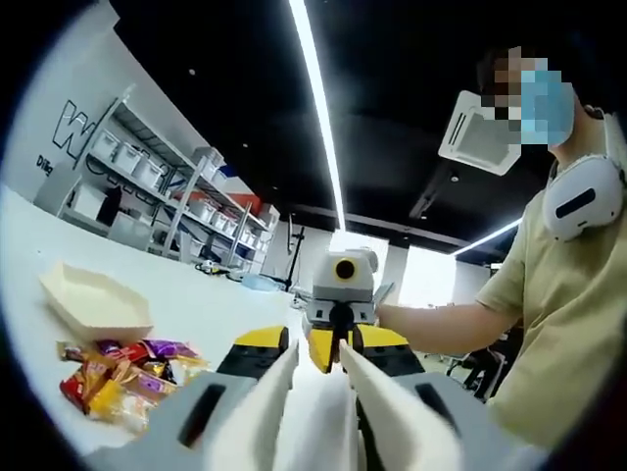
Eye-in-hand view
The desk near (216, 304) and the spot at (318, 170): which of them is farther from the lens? spot at (318, 170)
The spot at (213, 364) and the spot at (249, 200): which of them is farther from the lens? spot at (249, 200)
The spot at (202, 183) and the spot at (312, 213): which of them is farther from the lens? spot at (312, 213)
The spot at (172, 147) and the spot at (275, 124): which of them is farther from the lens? spot at (275, 124)
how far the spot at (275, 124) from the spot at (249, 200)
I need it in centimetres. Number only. 216
